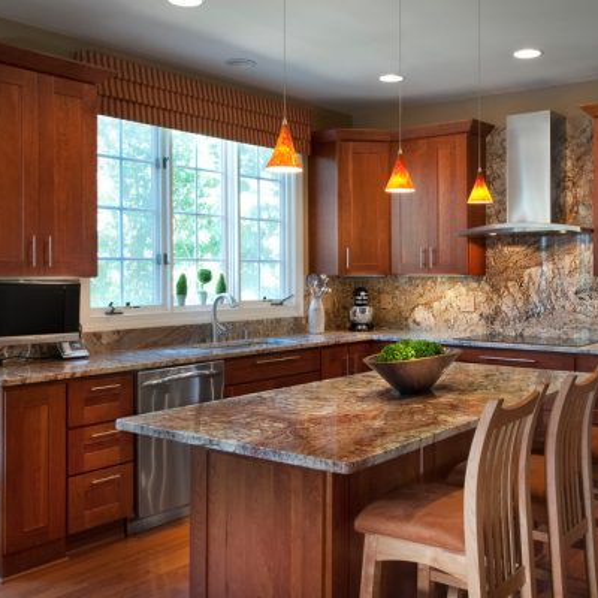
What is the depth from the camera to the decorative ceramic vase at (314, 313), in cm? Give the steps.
Edges: (316, 297), (316, 334)
Real size across the view ≈ 27.5 cm
Apparent size = 334 − 297 = 37 px
Focal length ≈ 760 px
Depth = focal length × real size / apparent size = 760 × 27.5 / 37 = 564.9 cm
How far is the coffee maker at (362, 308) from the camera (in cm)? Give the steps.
Edges: (362, 286), (360, 331)
Real size across the view ≈ 34.7 cm
Apparent size = √((362 − 360)² + (331 − 286)²) = 45 px
Depth = focal length × real size / apparent size = 760 × 34.7 / 45 = 586.0 cm
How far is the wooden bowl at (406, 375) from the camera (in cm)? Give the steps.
Edges: (364, 360), (459, 354)
Real size across the view ≈ 36.5 cm
Apparent size = √((459 − 364)² + (360 − 354)²) = 95 px
Depth = focal length × real size / apparent size = 760 × 36.5 / 95 = 292.0 cm
